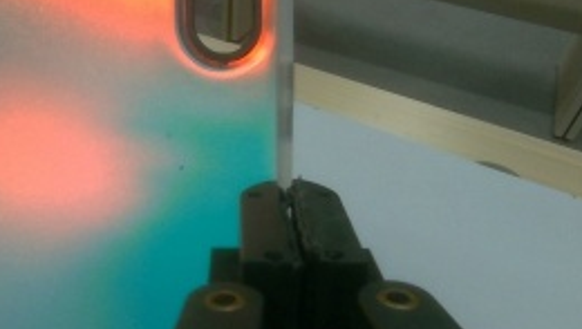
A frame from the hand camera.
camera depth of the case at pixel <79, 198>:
12.4 cm.
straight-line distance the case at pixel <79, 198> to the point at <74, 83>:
3.0 cm.
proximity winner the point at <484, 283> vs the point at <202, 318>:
The point at <202, 318>.
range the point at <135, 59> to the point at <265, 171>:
4.7 cm.
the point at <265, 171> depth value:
14.1 cm.
